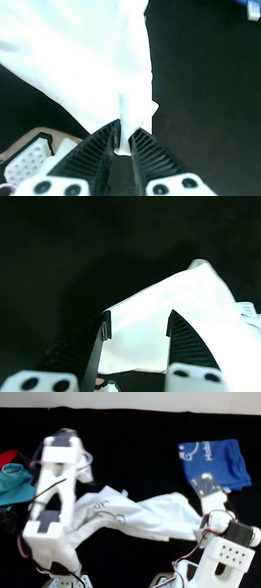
### The surface at column 45, row 206 nearer to the lens than the surface at column 172, row 374?
Nope

### I need to know which of the surface at column 183, row 358 and the surface at column 30, row 353 is farther from the camera.
The surface at column 30, row 353 is the farther one.

### Please tell me the depth of the surface at column 182, row 244 as seen from the camera.
17.9 centimetres.

### Could you check if the surface at column 82, row 347 is closer to the camera than 8 centimetres?
Nope

### From the camera, how far is the surface at column 124, row 241?
Close to 17.6 centimetres.

### How distant is the surface at column 183, row 358 from the surface at column 182, row 244?
I get 12.2 centimetres.

